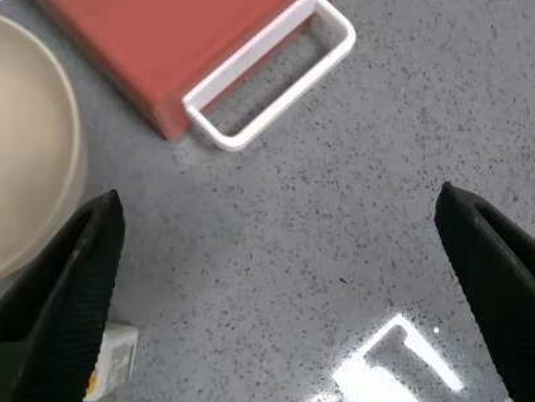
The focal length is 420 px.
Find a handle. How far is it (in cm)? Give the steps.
Pixel: (311, 4)
Opposite edges: (203, 131), (339, 12)
Size in the image = √((339 − 203)² + (131 − 12)²) = 181 px
Real size ≈ 15.0 cm
Depth = focal length × real size / size in the image = 420 × 15.0 / 181 = 34.8 cm
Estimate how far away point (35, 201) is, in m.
0.343
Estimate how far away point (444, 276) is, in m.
0.352
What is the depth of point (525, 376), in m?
0.081
